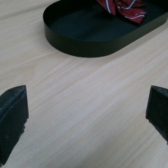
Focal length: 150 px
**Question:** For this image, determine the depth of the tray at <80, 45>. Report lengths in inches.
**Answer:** 8.9 in

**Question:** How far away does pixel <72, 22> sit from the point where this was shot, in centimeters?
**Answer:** 30.1 cm

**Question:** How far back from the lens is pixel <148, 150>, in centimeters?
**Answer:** 15.7 cm

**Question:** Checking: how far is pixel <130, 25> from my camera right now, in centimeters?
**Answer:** 31.0 cm

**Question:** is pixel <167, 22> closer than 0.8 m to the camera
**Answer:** Yes

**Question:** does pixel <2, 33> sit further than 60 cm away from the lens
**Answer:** No

